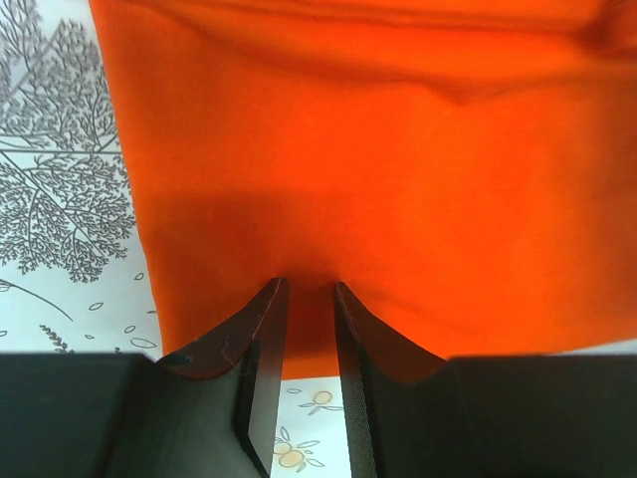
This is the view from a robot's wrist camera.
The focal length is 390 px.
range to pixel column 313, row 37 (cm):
10.8
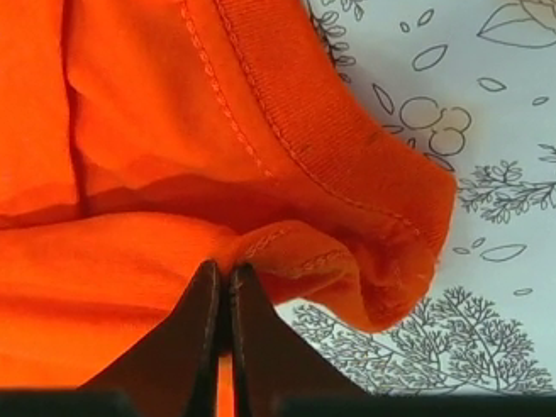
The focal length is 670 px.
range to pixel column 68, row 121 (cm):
18.1
